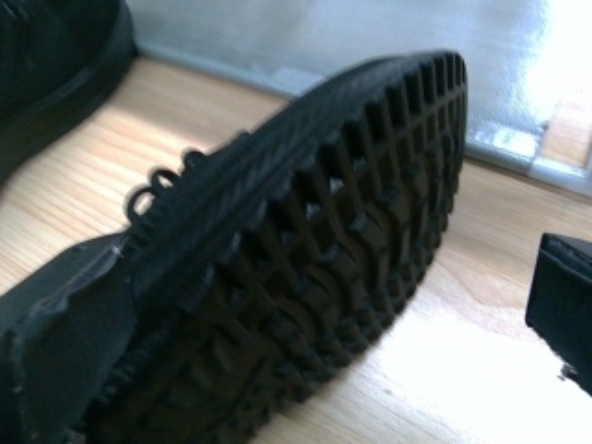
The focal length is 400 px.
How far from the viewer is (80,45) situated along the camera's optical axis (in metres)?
0.271

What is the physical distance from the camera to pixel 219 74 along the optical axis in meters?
0.288

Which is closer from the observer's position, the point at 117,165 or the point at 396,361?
the point at 396,361

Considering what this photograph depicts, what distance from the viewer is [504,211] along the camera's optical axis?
20.1 centimetres

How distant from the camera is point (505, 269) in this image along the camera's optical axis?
184mm

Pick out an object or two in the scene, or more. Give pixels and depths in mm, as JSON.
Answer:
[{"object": "sole", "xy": [319, 333], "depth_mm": 135}]

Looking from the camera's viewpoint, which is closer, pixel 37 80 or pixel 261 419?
pixel 261 419

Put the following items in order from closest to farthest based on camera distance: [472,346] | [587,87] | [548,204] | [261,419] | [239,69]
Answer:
[261,419] → [472,346] → [548,204] → [587,87] → [239,69]

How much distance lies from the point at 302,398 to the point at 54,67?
0.253 metres

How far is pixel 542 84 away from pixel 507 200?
0.307 feet

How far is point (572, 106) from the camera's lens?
0.761ft

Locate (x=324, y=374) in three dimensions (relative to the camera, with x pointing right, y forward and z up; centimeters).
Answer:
(1.1, 15.1, -5.7)

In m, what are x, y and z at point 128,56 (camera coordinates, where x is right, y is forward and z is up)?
(-0.129, 0.307, 0.127)

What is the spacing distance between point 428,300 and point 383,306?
0.110ft

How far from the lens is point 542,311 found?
0.273ft

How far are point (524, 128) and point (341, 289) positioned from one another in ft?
0.543

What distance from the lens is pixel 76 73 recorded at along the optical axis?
0.893 ft

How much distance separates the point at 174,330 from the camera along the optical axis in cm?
9.0
